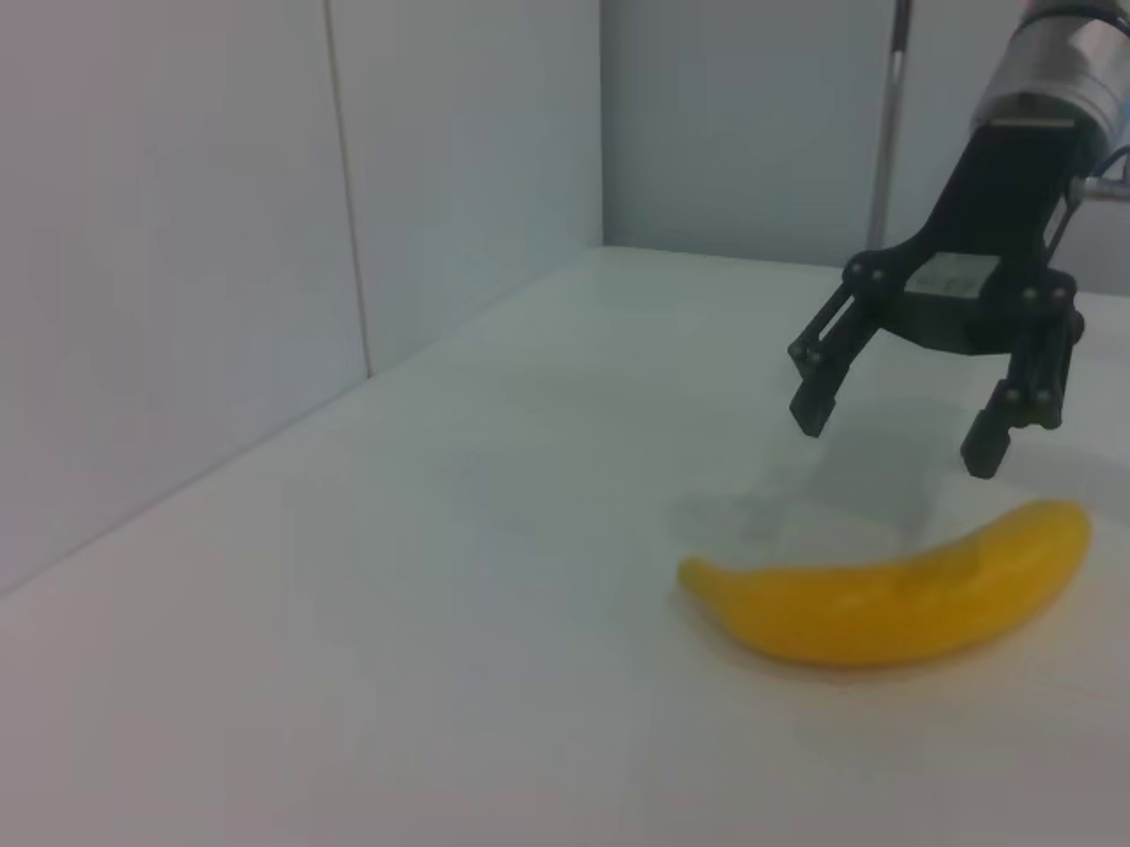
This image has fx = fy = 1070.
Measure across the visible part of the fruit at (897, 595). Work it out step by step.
Real span ≈ 15.4 cm
Opposite edges: (719, 624), (1080, 566)
Span in the image = √((1080 - 719)² + (624 - 566)²) = 366 px
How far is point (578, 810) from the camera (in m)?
0.35
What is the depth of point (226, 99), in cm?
54.1
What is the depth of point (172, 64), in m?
0.50
